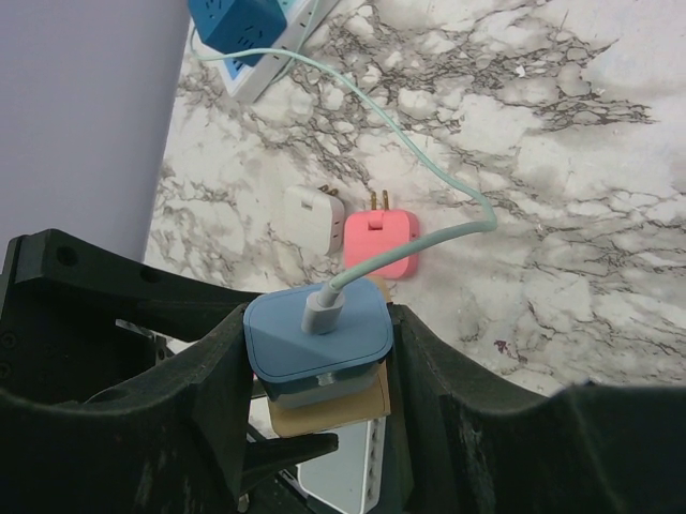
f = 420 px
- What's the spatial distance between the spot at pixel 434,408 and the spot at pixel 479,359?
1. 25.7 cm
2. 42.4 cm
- 1
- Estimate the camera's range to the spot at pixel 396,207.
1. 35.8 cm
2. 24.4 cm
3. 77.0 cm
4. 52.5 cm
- 1
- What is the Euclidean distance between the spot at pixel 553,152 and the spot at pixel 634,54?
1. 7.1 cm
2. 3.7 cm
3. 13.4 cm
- 1
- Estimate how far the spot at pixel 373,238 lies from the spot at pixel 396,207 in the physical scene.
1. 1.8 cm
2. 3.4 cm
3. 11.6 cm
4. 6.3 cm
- 2
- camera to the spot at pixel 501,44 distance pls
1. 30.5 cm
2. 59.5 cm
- 1
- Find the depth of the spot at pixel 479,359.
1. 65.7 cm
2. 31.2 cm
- 2
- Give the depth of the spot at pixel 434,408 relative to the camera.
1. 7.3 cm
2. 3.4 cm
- 1
